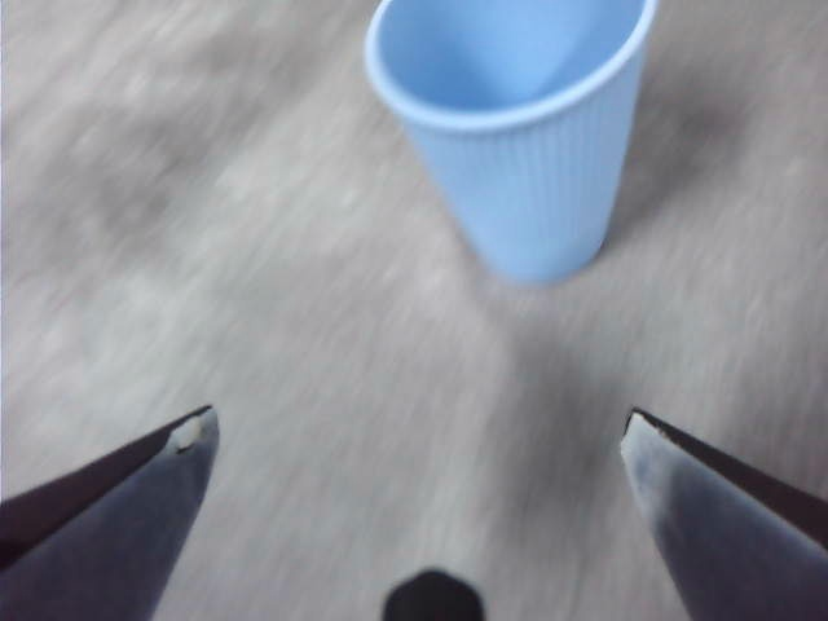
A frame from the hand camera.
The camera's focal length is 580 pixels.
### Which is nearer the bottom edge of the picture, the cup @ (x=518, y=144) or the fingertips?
the fingertips

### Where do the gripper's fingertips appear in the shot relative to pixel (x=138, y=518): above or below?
above

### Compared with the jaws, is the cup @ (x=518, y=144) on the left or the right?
right

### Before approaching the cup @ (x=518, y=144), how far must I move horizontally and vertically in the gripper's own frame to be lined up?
right by 25 mm / up by 57 mm

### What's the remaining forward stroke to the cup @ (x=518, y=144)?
45 mm

